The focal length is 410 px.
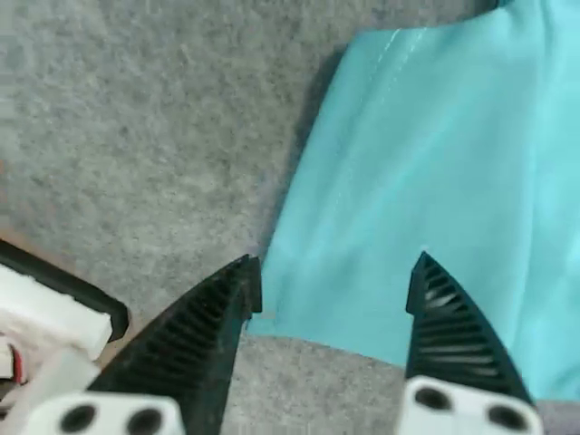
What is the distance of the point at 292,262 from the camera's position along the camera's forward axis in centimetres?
15.2

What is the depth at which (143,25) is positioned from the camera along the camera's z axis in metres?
0.116

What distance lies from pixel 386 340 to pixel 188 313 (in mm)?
98

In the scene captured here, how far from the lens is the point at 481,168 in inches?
5.37

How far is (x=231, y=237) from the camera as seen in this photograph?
0.147m

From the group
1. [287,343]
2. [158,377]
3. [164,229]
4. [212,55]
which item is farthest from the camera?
[287,343]

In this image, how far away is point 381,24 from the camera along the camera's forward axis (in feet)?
0.384

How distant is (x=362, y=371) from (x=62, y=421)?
0.436ft

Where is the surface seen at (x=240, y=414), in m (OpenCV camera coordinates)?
(-0.020, 0.092, 0.189)

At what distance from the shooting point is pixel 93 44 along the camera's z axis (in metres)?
0.119

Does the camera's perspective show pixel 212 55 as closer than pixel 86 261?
Yes

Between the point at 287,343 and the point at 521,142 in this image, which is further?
the point at 287,343

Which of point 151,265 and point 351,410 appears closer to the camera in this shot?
point 151,265

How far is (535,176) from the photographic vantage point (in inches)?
5.41

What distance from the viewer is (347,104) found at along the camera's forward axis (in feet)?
0.415

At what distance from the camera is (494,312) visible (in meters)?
0.158

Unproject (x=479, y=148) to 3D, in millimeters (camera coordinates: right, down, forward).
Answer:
(63, -21, 133)

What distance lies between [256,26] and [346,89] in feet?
0.104

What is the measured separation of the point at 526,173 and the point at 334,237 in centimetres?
6.7

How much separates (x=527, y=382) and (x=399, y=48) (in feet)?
0.508

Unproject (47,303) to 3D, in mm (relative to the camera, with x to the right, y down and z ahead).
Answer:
(-86, 32, 149)

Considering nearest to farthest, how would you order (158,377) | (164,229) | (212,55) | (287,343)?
(158,377) → (212,55) → (164,229) → (287,343)

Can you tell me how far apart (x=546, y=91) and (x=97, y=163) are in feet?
0.465
